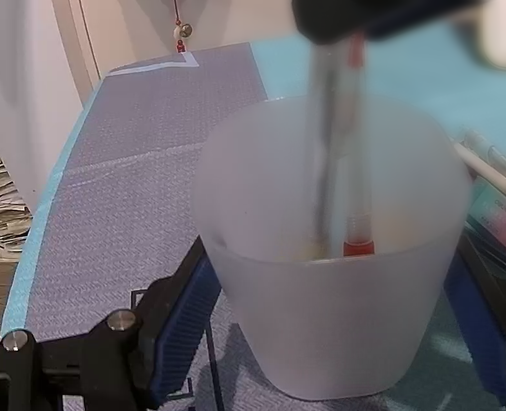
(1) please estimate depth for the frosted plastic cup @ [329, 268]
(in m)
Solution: ~0.078 m
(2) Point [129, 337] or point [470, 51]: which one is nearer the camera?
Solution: point [129, 337]
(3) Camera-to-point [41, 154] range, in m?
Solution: ~0.671 m
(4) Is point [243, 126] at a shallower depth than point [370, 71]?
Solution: yes
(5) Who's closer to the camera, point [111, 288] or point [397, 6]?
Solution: point [397, 6]
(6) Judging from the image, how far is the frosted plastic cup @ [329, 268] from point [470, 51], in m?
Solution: ~0.377 m
